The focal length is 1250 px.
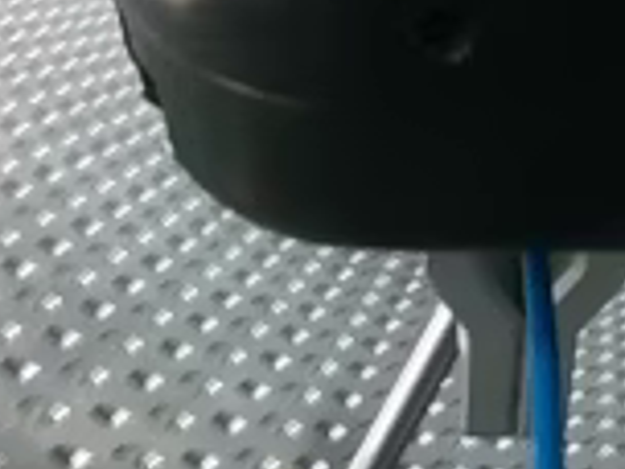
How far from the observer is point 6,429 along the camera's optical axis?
232mm

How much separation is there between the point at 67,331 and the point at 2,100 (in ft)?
0.437

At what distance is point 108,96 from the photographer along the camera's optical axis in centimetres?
43.6

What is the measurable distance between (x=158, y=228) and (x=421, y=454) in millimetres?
103

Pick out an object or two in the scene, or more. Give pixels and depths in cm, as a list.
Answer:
- thin upright post [363,466]: 22.7 cm

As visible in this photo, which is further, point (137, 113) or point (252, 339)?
point (137, 113)

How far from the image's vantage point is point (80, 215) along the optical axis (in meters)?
0.334

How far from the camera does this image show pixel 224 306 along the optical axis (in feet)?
1.063

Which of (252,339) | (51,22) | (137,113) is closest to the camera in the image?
(252,339)

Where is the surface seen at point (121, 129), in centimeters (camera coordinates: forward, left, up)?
(41.2, 6.1, 3.3)

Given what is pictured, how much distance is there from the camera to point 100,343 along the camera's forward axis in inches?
10.92

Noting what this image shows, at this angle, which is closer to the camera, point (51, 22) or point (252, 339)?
point (252, 339)

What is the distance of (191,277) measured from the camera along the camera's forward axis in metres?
0.330

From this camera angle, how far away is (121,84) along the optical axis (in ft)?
1.492

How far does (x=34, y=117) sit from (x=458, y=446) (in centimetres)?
16.7

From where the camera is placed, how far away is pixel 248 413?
0.907 feet

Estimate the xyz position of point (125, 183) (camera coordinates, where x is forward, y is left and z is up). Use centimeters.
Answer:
(37.0, 5.4, 1.5)

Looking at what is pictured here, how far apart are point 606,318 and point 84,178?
207mm
